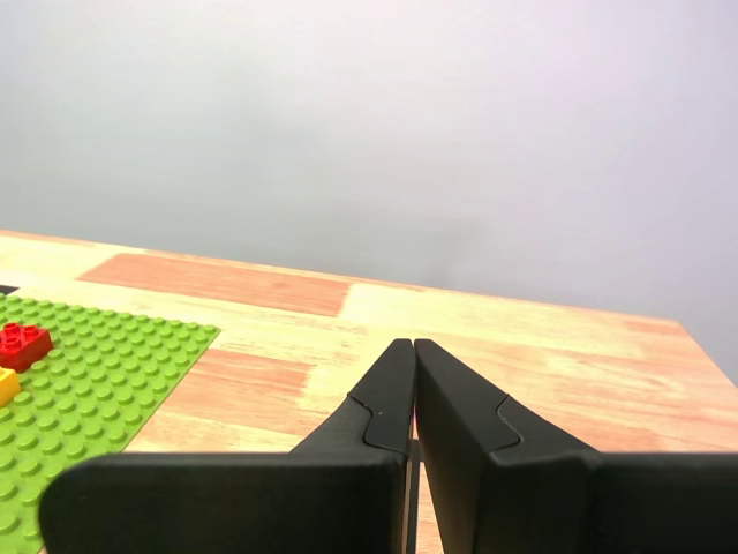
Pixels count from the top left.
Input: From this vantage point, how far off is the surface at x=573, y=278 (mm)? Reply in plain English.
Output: Measured from the camera, the surface at x=573, y=278 is 1018 mm away.
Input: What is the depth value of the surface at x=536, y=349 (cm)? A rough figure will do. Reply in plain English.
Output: From where the picture was taken, the surface at x=536, y=349 is about 43 cm away.
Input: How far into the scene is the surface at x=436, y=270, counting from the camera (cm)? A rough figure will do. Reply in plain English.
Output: The surface at x=436, y=270 has a depth from the camera of 106 cm.
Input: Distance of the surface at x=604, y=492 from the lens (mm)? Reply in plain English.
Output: In camera coordinates, the surface at x=604, y=492 has a depth of 36 mm.
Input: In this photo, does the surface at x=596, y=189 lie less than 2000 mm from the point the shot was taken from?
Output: yep
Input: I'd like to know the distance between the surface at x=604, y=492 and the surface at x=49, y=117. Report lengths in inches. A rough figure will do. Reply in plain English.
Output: The estimated distance from the surface at x=49, y=117 to the surface at x=604, y=492 is 51 in.
